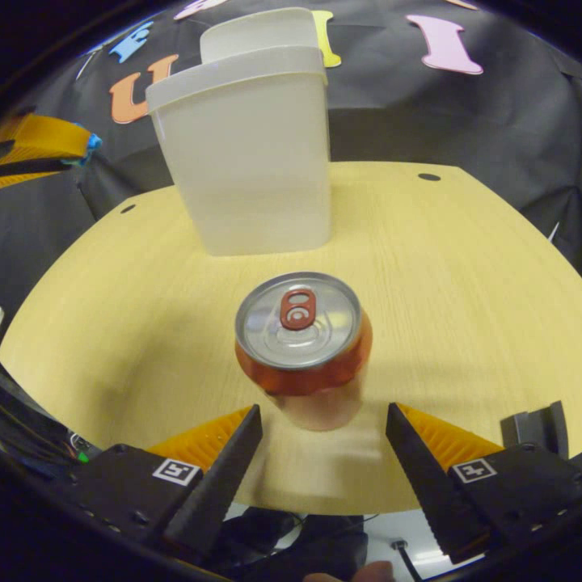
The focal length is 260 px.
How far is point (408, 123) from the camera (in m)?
0.492
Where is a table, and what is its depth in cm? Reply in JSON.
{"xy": [491, 307], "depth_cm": 23.1}
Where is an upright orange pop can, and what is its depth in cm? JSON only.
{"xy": [304, 347], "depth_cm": 10.2}
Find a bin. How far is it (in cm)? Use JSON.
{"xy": [245, 145], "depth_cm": 21.1}
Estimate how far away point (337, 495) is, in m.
0.129
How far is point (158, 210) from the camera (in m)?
0.509
